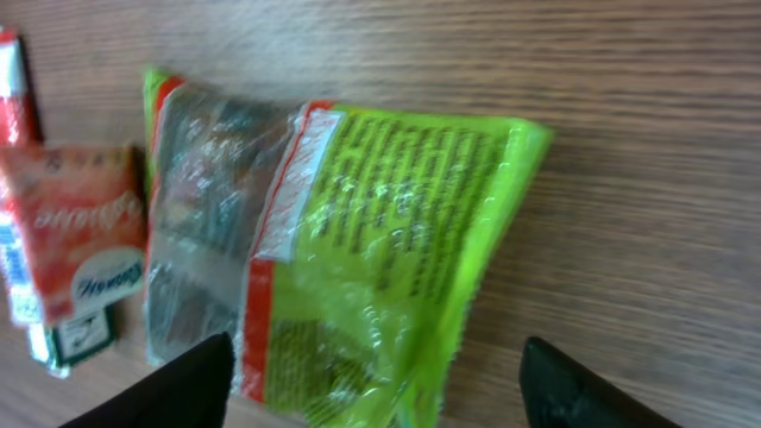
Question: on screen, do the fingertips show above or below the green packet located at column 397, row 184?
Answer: below

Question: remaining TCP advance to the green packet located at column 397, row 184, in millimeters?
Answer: 28 millimeters

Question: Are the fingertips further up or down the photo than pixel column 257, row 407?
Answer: up

